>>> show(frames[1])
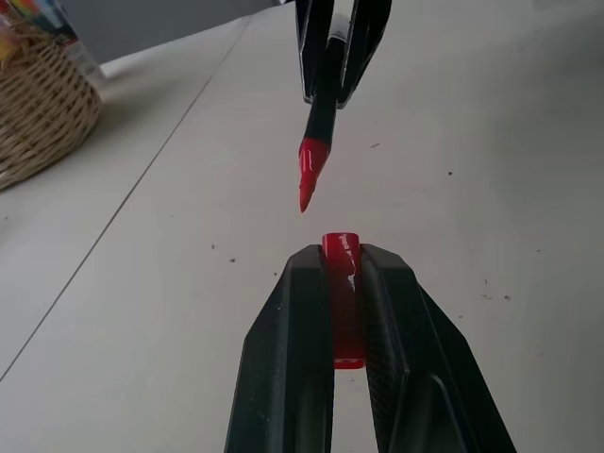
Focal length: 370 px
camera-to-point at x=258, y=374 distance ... 6.0 cm
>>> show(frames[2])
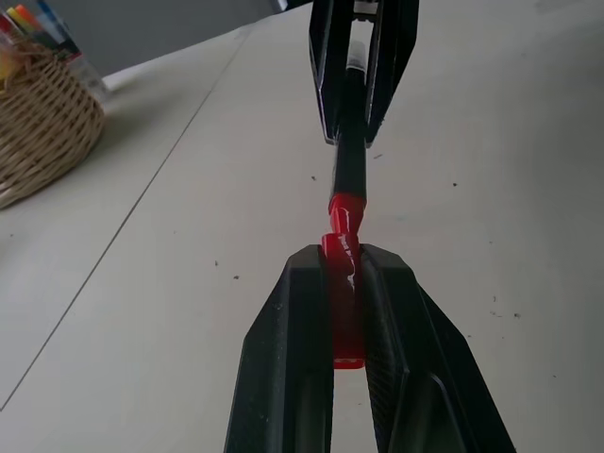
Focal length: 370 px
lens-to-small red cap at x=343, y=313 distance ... 8.4 cm
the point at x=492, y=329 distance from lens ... 13.6 cm
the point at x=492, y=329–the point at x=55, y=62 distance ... 46.9 cm
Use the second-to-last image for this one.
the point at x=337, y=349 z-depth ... 8.1 cm
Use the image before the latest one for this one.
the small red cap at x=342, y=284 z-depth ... 8.8 cm
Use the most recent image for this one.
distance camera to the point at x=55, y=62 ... 38.9 cm
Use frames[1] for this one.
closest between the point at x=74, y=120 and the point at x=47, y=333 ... the point at x=47, y=333
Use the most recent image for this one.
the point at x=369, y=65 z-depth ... 13.0 cm
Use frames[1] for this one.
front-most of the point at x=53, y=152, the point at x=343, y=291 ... the point at x=343, y=291
